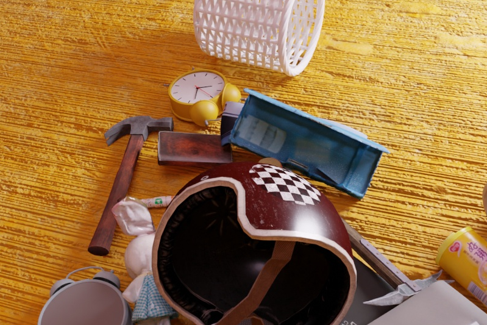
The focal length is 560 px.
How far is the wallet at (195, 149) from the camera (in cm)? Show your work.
Opposite edges: (157, 147), (231, 152)
Real span parallel to the image plane ≈ 12.5 cm
Span in the image = √((231 − 157)² + (152 − 147)²) = 74 px
Depth = focal length × real span / span in the image = 560 × 12.5 / 74 = 94.6 cm
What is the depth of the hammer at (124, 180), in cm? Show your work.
Opposite edges: (163, 117), (91, 254)
Real span parallel to the image plane ≈ 25.3 cm
Span in the image = √((163 − 91)² + (254 − 117)²) = 155 px
Depth = focal length × real span / span in the image = 560 × 25.3 / 155 = 91.4 cm
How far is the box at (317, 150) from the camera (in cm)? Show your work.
Opposite edges: (238, 114), (374, 172)
Real span parallel to the image plane ≈ 22.0 cm
Span in the image = √((374 − 238)² + (172 − 114)²) = 148 px
Depth = focal length × real span / span in the image = 560 × 22.0 / 148 = 83.2 cm
